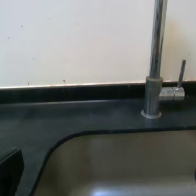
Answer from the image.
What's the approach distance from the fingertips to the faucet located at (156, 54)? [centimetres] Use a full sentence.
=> The faucet located at (156, 54) lies ahead of the gripper tips, along the gripper axis, by 28.6 centimeters.
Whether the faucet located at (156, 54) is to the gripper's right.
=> yes
